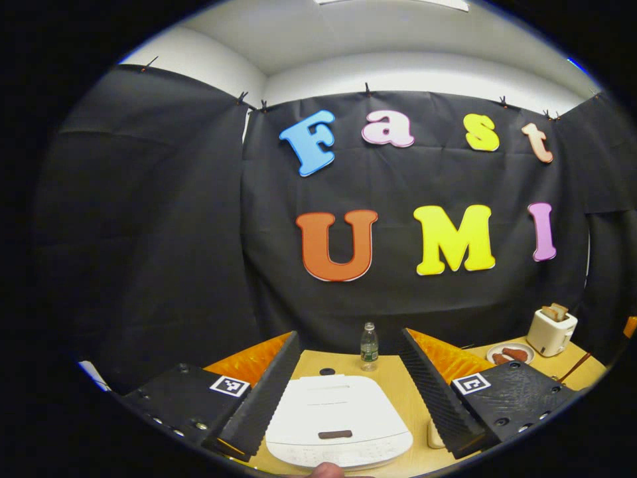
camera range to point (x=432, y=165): 66.7 cm.
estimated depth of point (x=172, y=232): 59.8 cm.
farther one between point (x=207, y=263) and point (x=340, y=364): Point (x=207, y=263).
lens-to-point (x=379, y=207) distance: 73.1 cm.
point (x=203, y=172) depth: 68.7 cm.
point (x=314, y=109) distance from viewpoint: 81.6 cm.
